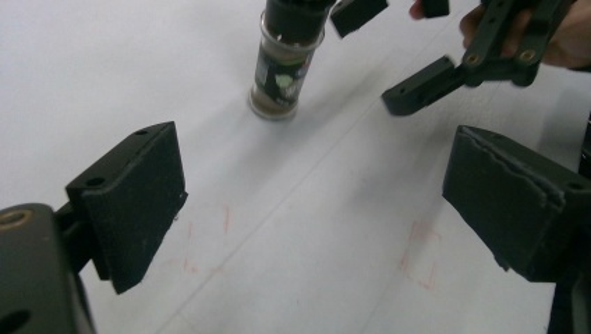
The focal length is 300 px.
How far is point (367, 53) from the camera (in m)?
0.32
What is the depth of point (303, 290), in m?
0.19
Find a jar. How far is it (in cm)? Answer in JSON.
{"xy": [283, 71], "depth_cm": 20.1}
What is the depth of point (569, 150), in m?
0.32
